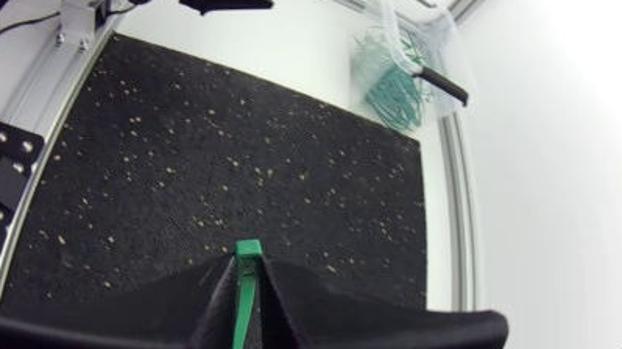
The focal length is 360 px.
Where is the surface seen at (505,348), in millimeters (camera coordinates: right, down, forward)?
(342, 288, 483)

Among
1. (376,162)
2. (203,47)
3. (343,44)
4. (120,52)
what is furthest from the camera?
(343,44)

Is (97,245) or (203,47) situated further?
(203,47)

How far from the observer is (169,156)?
1.405 ft

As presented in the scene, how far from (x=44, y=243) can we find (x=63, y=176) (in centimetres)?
8.7

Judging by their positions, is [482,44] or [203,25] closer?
[203,25]

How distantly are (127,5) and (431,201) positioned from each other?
2.108 ft

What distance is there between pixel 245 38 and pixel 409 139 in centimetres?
35.9

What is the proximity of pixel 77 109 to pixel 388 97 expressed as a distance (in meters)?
0.512

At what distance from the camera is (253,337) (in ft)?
1.276

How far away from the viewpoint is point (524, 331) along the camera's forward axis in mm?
464

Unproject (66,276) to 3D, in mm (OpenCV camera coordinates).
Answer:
(-264, 117, 311)

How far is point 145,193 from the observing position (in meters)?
0.395

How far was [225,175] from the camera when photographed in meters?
0.457

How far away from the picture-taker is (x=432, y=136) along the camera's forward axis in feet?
2.405

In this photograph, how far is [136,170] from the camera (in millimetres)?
400

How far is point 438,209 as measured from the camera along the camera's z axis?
2.135 feet

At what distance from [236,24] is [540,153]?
0.600 meters

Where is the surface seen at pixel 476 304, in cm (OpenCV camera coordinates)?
(30.4, 23.0, 55.9)

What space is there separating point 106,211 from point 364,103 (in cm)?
46.7

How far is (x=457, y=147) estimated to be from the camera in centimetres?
70.9

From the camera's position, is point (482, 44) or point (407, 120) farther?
point (482, 44)

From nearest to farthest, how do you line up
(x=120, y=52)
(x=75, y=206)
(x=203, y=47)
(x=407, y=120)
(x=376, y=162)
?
(x=75, y=206), (x=120, y=52), (x=203, y=47), (x=376, y=162), (x=407, y=120)
